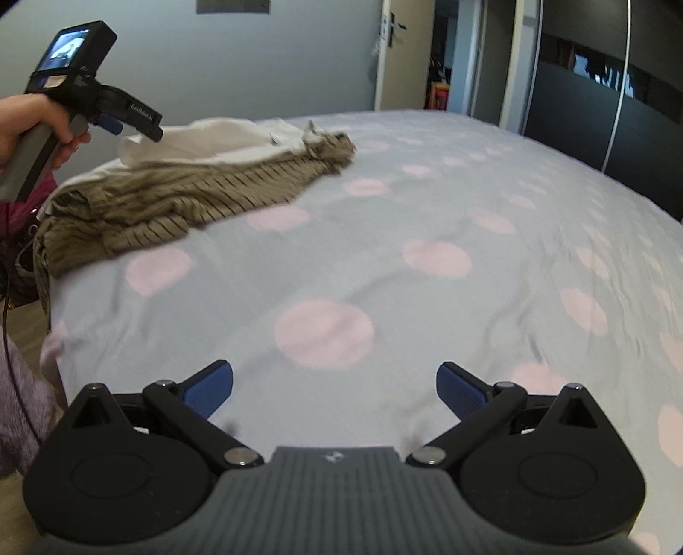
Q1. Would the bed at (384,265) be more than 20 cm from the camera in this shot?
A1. yes

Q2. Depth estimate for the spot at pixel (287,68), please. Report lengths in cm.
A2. 146.9 cm, roughly.

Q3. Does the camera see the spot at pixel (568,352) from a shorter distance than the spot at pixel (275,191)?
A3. yes

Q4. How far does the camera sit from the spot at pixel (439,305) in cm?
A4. I'd say 26.5 cm.

